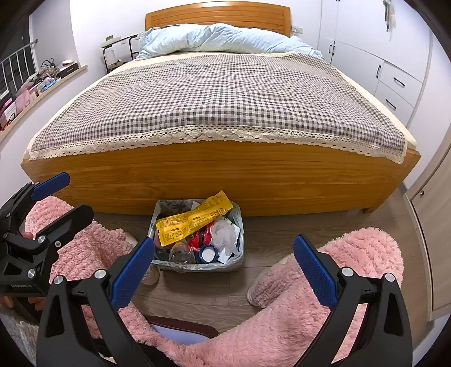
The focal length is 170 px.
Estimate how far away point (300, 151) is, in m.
0.364
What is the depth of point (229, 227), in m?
0.438
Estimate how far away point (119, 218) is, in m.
0.658
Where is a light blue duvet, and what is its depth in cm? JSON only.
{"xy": [220, 37], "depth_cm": 82.7}
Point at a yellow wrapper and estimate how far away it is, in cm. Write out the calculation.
Pixel: (172, 228)
Endpoints: (158, 235), (230, 201)
Span in pixels = √((230 − 158)² + (235 − 201)²) = 80 px
Real span ≈ 21.6 cm
Depth = focal length × real span ÷ span in pixels = 170 × 21.6 ÷ 80 = 45.9 cm
